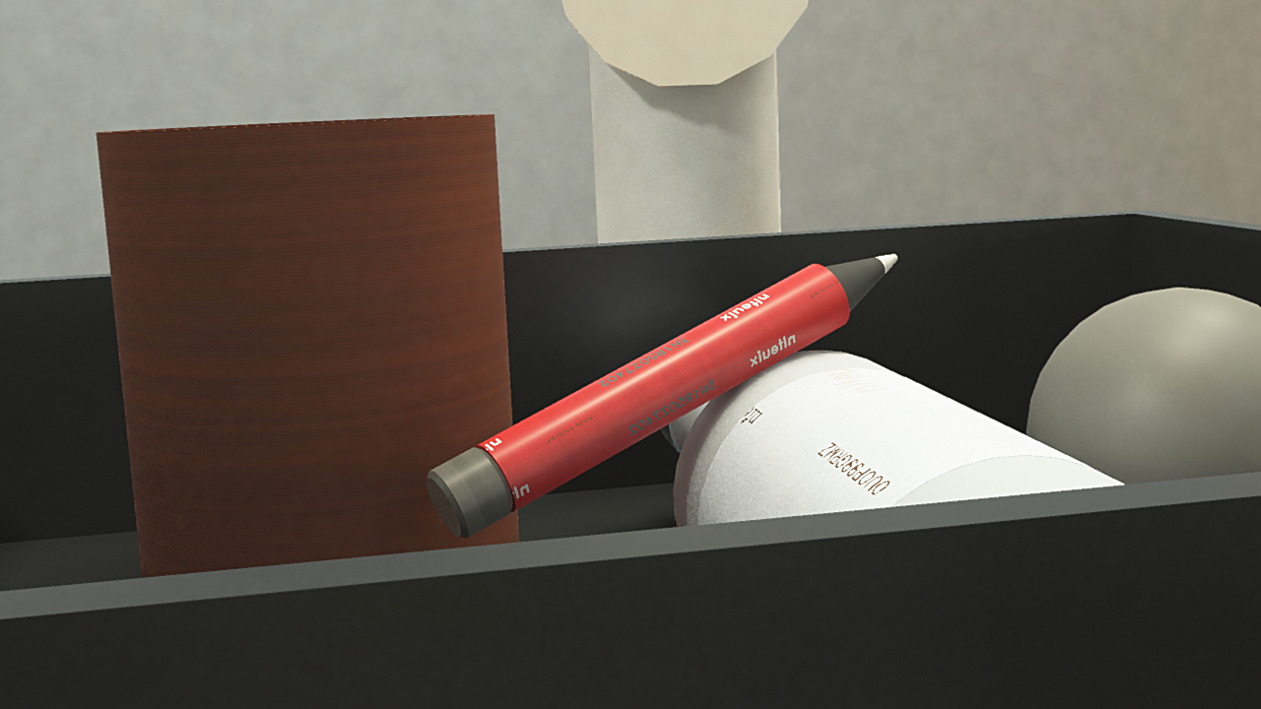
**Question:** What's the depth to the spot at pixel (348, 563)?
**Answer:** 138 mm

**Question:** Depth of the marker @ (646, 395) from the viewer?
**Answer:** 286 mm

**Question:** distance from camera to the mug @ (304, 333)?
**Answer:** 282 mm

**Question:** Could you estimate how far the spot at pixel (450, 280) is from the camera?
**Answer:** 296 mm

**Question:** Estimate the distance between the camera and the spot at pixel (613, 126).
**Answer:** 511 mm

**Question:** Please report the distance between the lens and the spot at pixel (248, 203).
**Answer:** 277 mm

